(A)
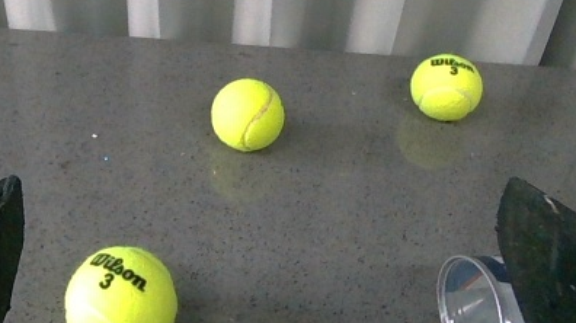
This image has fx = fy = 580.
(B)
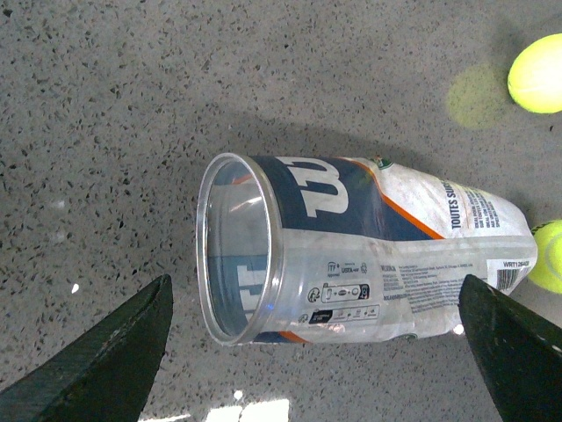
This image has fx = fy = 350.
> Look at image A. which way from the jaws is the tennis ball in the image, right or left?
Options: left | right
left
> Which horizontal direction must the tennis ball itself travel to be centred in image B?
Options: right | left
left
